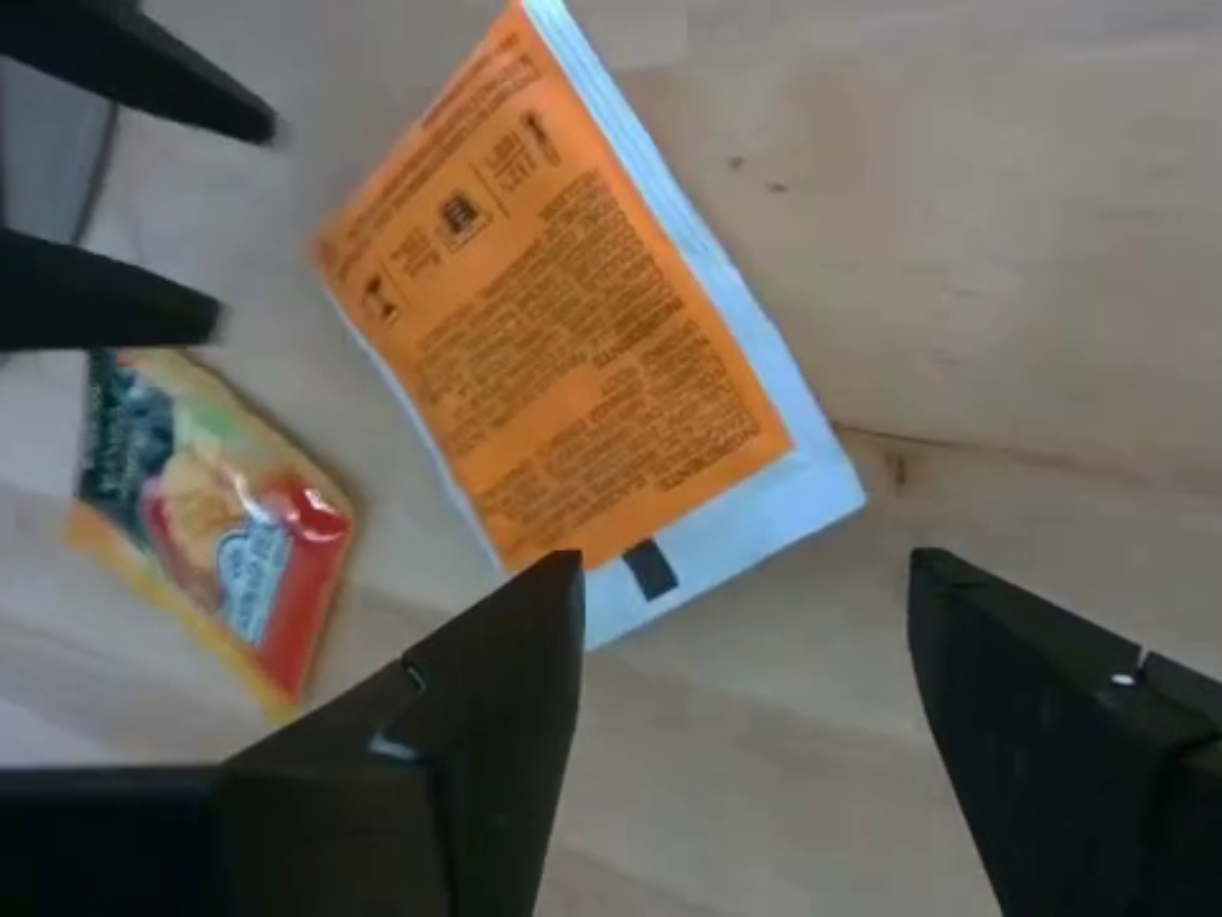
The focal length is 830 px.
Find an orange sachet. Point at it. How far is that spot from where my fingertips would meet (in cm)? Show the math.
Where the fingertips would meet: at (763, 598), depth ≈ 10.9 cm
Orange sachet: at (579, 332), depth ≈ 11.7 cm
Ahead = object depth − fingertip depth = 11.7 − 10.9 = 0.8 cm
Right of the fingertips ≈ -2.5 cm
Down from the fingertips ≈ -3.6 cm
Straight-line distance = √(ahead² + right² + down²) = √(0.8² + (-2.5)² + (-3.6)²) = 4.5 cm
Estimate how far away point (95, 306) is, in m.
0.111
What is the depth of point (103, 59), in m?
0.099
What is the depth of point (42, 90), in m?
0.161
